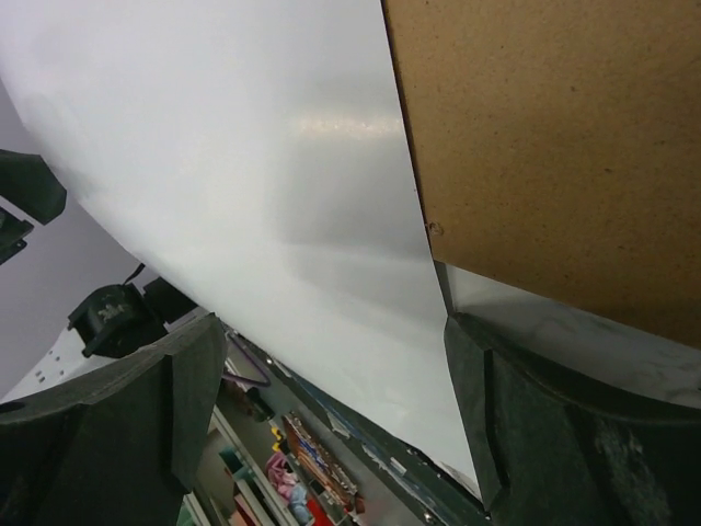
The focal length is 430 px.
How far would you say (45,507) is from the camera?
0.064 meters

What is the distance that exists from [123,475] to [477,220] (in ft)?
0.316

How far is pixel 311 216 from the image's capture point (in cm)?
17.1

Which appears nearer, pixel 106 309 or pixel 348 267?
pixel 348 267

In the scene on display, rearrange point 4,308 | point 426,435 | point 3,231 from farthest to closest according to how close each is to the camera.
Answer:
point 4,308 > point 3,231 > point 426,435

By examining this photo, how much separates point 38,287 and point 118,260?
133 mm

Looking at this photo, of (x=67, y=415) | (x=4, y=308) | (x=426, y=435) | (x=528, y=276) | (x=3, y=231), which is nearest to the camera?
(x=67, y=415)

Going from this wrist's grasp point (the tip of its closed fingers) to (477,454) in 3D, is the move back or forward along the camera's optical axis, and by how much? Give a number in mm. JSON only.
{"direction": "back", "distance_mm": 35}

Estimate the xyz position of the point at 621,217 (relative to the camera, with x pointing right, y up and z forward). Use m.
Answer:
(0.051, 0.009, 0.081)

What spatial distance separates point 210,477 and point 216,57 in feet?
8.743

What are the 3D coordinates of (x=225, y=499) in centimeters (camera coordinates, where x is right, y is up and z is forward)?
(-68.6, -125.0, 227.9)

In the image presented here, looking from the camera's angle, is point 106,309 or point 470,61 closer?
point 470,61

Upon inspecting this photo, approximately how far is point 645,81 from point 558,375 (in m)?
0.056

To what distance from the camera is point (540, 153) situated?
0.284 ft

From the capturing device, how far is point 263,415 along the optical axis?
82.8 centimetres

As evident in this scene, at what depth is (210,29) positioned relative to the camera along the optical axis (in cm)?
15.0

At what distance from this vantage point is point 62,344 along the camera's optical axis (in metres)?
0.518

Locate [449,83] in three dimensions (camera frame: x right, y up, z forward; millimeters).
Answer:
(21, 40, 94)

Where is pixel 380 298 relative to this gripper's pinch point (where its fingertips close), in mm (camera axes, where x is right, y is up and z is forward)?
(17, 6, 24)

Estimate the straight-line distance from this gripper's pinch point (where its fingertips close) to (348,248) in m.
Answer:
0.032

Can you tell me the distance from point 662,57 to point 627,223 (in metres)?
0.029

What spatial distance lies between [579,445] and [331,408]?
0.356 metres

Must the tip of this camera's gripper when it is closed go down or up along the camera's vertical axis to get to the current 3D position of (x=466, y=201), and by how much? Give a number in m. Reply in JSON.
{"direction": "up", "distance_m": 0.036}

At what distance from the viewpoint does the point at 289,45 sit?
0.413 feet

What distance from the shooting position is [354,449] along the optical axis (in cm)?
41.7

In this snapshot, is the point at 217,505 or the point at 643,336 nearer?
the point at 643,336

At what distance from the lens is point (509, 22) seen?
0.076 m
